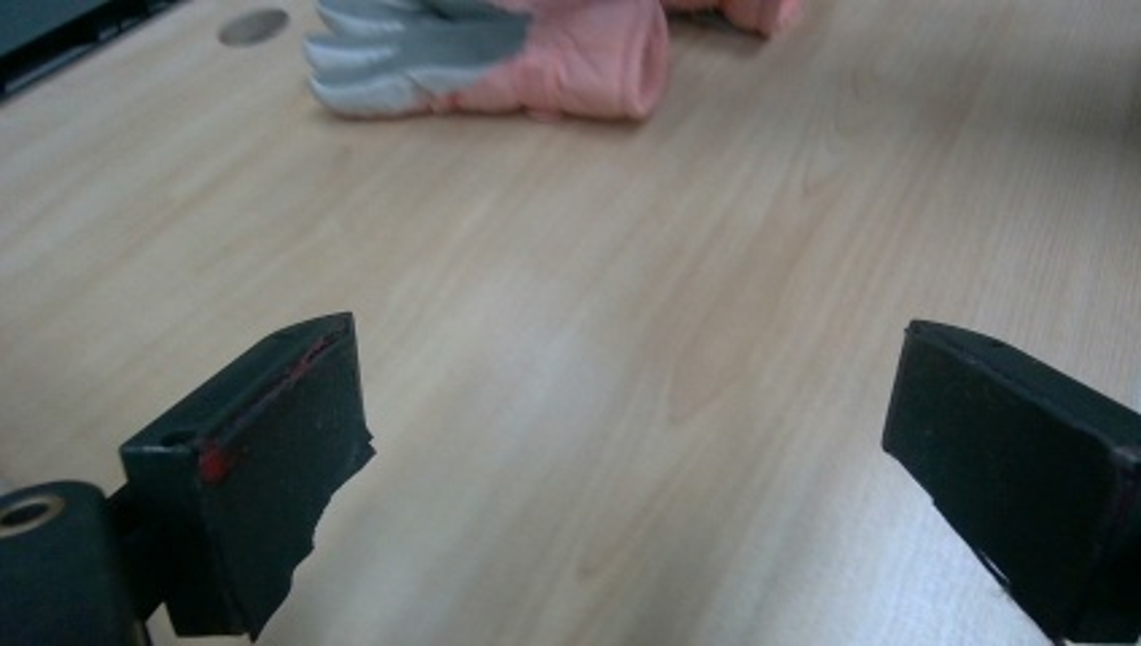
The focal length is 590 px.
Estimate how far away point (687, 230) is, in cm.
25.5
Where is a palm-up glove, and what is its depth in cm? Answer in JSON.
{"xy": [544, 57], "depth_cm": 28.0}
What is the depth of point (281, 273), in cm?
26.4
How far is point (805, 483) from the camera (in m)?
0.187
